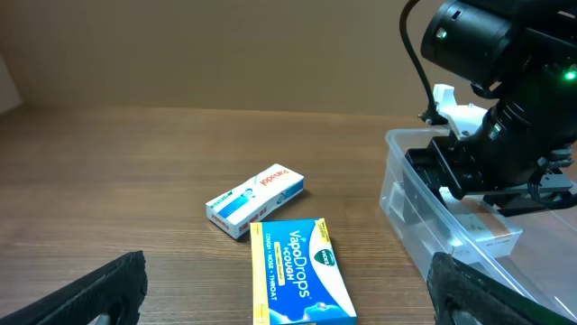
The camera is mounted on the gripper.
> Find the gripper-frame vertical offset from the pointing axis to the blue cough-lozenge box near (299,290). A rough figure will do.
The gripper should go 13 cm down.
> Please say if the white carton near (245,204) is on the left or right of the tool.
Left, no doubt.
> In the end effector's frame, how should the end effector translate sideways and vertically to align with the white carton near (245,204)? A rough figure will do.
Move 5 cm left and 11 cm down.
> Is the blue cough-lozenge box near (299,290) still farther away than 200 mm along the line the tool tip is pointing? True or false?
False.
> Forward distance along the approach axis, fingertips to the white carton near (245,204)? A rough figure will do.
20 cm ahead.
